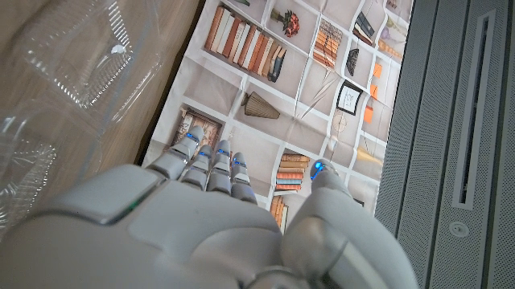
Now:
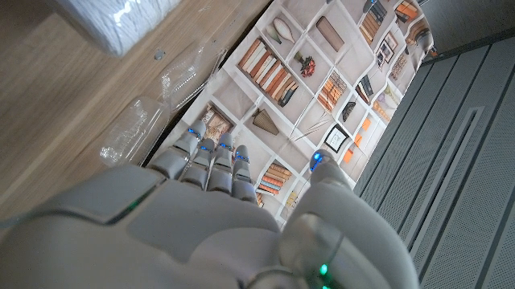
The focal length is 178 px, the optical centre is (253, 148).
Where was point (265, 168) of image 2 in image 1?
[277, 162]
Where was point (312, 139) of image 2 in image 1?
[321, 108]
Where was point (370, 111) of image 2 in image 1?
[377, 53]
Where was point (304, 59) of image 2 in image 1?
[283, 15]
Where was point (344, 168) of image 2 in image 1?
[369, 131]
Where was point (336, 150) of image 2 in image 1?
[353, 112]
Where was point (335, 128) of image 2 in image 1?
[345, 86]
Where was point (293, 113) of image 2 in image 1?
[289, 85]
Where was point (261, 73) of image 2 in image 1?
[236, 49]
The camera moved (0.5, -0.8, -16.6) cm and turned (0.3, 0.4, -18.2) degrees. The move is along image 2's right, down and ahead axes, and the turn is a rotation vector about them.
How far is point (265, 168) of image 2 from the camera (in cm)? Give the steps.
In image 1: (277, 162)
Lens distortion: small
Corrected for the turn = (277, 162) rotated by (-0.3, -0.4, 18.2) degrees = (270, 170)
Shift in x = 270 - 265 = 5 px, too small to triangulate
Depth by eye ≈ 78.4 cm
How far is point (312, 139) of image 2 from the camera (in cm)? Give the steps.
In image 1: (321, 108)
Lens distortion: small
Corrected for the turn = (321, 108) rotated by (-0.3, -0.4, 18.2) degrees = (328, 132)
Shift in x = 328 - 312 = 16 px
Pixels from centre = 328 - 253 = 75 px
Depth = (focal length * move right - pixels from centre * move ahead) / shift = (178 * 0.5 - 75 * (-16.6)) / 16 = (89 - (-1245)) / 16 = 1334 / 16 = 83.4 cm
